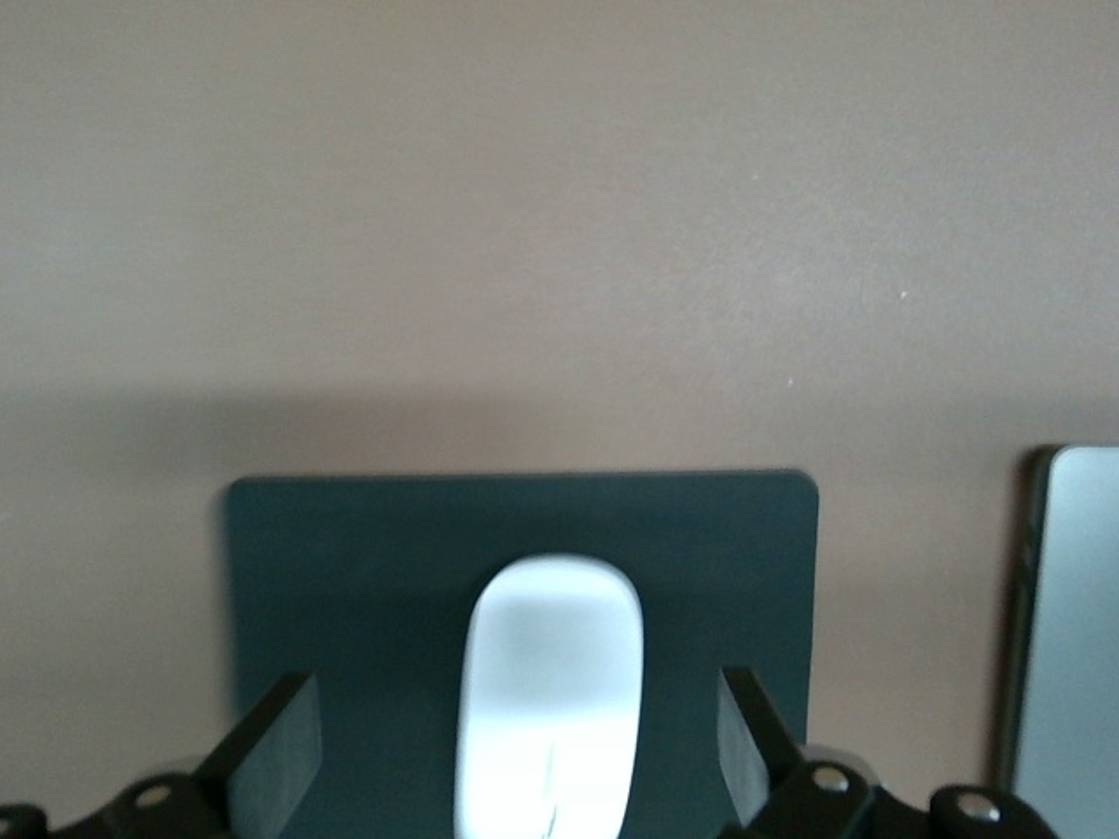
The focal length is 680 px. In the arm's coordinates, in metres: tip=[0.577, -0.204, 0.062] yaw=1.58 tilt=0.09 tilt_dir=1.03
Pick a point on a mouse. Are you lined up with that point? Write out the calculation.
Mouse: pixel (548, 691)
Where the gripper would land: (519, 580)
Offset right in the picture ~ 0.009 m
Offset up in the picture ~ -0.041 m
Picture right, in the arm's axes = (cos(yaw), sin(yaw)) = (cos(1.58), sin(1.58)) = (-0.009, 1.000)
Picture up, in the arm's axes = (-sin(yaw), cos(yaw)) = (-1.000, -0.009)
Move = offset right * picture right + offset up * picture up = 0.009 * (-0.009, 1.000) + (-0.041) * (-1.000, -0.009) = (0.041, 0.009) m
Goal = tip + move = (0.577, -0.204) + (0.041, 0.009) = (0.618, -0.195) m
Length of the move = sqrt(0.041**2 + 0.009**2) = 0.042 m
Lined up (within 0.02 m)? 0.042 >= 0.02, so no
